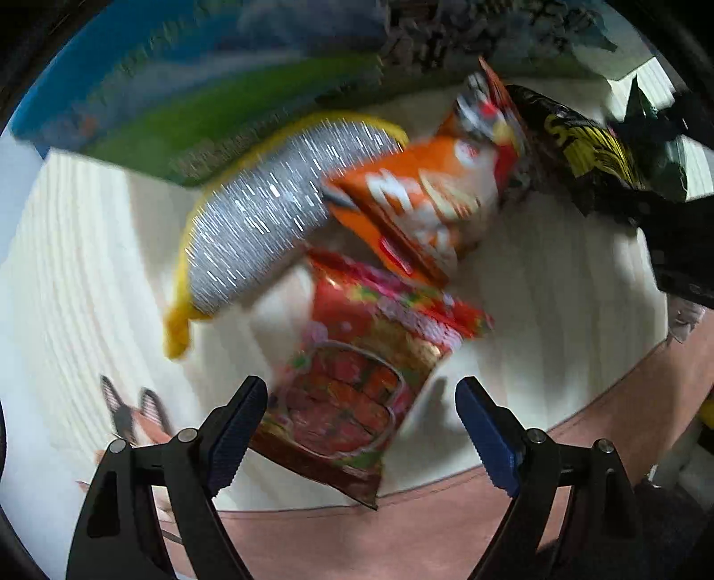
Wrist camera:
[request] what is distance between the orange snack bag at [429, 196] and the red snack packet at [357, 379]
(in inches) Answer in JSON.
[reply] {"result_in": 3.1}
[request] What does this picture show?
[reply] A gripper with two dark fingers is over a pale, wood-patterned surface holding several shiny snack-like packets, a silver item with yellow edging and a blue and green box-like object.
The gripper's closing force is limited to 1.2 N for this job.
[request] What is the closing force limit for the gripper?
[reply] 1.2 N
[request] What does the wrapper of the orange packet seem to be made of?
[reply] Shiny plastic film
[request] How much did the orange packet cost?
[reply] Can't tell from the photo.
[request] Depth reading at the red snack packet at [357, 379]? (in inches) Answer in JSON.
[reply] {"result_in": 4.6}
